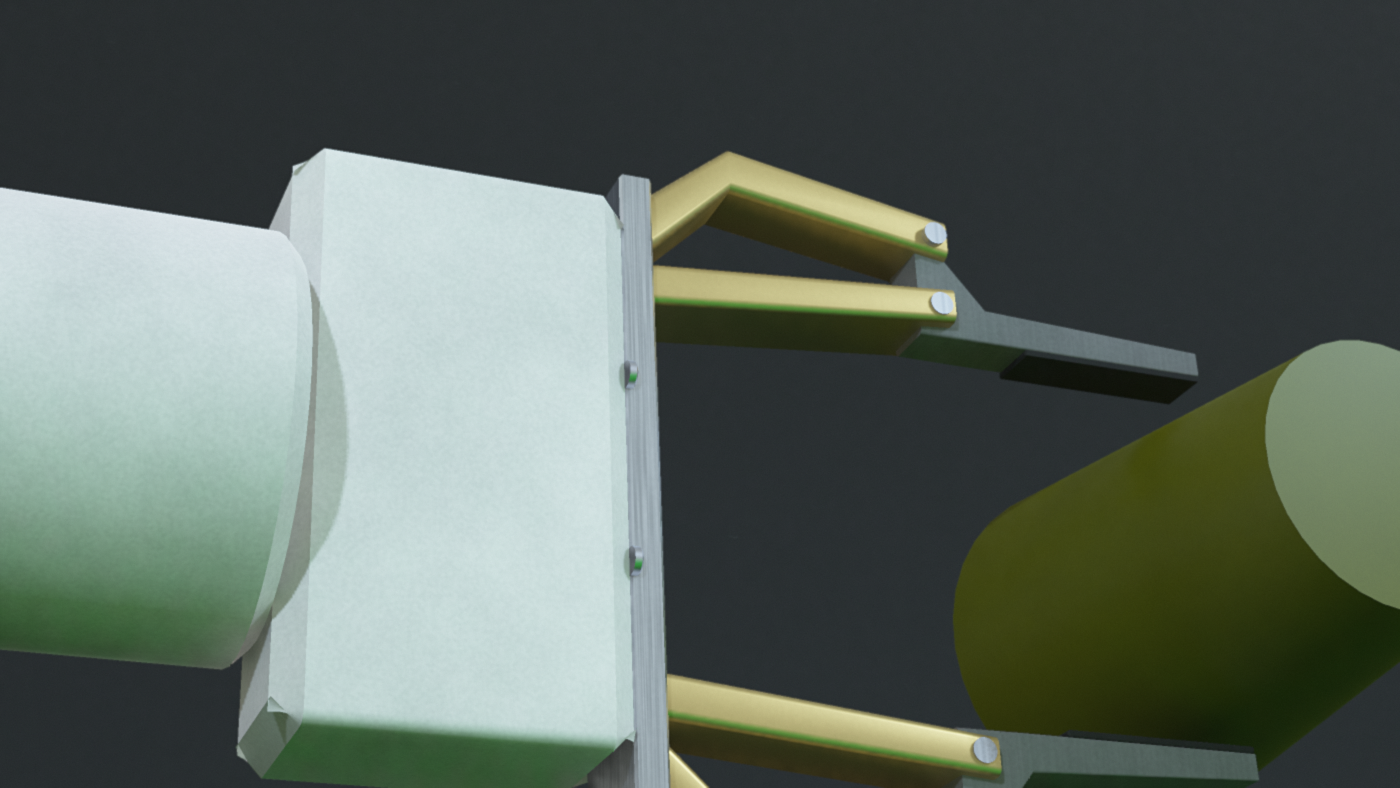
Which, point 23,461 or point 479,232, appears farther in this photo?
point 479,232

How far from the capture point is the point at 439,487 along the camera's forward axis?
363 millimetres

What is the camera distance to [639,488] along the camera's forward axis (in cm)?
38.2

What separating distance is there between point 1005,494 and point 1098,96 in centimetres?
57.4

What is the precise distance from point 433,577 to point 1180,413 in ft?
3.16

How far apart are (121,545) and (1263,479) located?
188 mm

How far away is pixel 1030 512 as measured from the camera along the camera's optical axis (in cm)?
45.8

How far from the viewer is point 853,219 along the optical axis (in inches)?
16.87

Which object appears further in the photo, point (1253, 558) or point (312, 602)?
point (1253, 558)

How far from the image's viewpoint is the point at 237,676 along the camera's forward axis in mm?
836

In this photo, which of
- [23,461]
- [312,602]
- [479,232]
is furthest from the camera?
[479,232]

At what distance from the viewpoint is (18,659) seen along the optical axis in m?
0.81

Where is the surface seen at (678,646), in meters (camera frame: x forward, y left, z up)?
(0.942, 0.009, -0.103)

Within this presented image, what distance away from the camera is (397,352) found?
1.217 feet

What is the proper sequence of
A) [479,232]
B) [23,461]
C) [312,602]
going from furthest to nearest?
[479,232] → [312,602] → [23,461]

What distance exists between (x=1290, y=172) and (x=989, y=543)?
4.066 feet

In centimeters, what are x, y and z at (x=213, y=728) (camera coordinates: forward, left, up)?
(81.1, 17.1, -11.8)

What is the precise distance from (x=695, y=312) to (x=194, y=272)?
0.325 ft

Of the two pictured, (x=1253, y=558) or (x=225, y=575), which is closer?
(x=225, y=575)

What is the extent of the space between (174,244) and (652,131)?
3.250ft

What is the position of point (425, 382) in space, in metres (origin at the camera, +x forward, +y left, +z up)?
(0.370, 0.044, 0.002)

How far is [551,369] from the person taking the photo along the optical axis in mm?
380

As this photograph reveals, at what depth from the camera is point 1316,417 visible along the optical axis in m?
0.40
